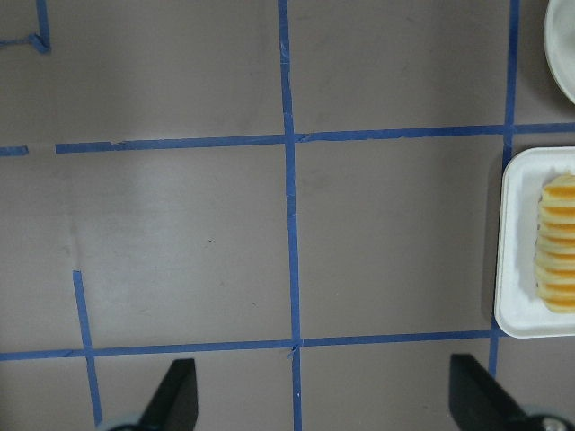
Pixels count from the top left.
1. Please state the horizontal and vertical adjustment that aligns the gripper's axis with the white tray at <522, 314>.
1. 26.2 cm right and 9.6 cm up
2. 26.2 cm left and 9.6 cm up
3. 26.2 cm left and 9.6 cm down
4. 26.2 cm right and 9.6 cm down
4
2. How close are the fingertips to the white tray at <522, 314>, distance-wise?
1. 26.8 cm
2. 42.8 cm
2
